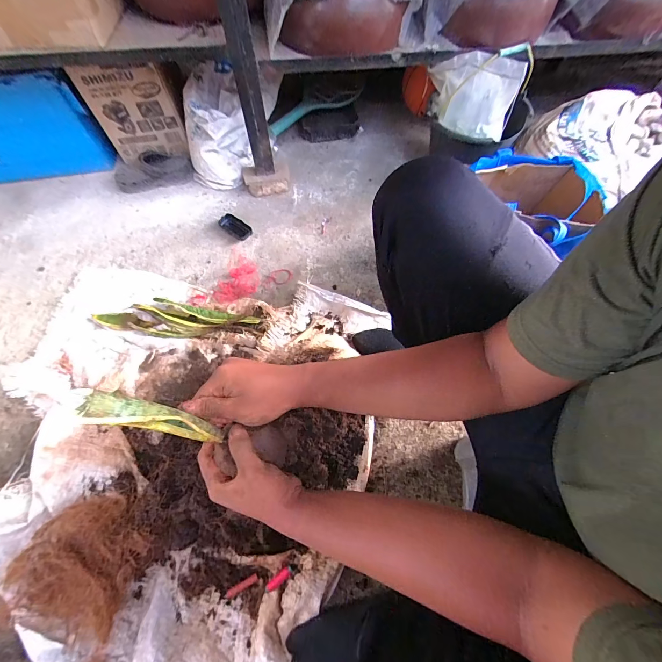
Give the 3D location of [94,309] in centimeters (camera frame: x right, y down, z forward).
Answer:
(-62.6, -5.8, 85.4)

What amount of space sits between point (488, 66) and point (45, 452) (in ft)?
4.071

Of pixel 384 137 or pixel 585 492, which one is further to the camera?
pixel 384 137

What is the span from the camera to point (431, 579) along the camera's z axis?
0.982 feet

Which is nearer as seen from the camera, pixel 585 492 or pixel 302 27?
pixel 585 492

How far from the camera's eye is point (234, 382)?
355 millimetres

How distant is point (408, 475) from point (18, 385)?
85.4cm

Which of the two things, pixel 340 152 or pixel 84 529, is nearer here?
pixel 84 529

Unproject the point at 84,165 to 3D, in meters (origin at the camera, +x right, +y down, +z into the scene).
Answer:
(-0.816, -0.547, 1.070)

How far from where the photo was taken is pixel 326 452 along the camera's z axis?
2.217 feet

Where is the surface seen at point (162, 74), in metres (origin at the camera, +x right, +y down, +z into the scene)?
(-0.454, -0.690, 0.870)

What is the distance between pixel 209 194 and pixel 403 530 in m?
1.035

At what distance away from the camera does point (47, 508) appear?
626 mm

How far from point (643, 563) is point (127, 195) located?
1327 mm

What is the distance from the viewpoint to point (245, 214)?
975 mm

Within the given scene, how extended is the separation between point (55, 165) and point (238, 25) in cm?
80.8

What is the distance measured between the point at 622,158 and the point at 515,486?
34.99 inches

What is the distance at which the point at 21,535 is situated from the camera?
0.605m

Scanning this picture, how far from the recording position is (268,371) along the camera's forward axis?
0.379 metres

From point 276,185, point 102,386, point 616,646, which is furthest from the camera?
point 276,185

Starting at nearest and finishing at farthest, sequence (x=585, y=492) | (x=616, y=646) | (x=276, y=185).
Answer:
(x=616, y=646), (x=585, y=492), (x=276, y=185)

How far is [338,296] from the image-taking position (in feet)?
2.665

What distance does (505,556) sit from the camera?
0.963 ft
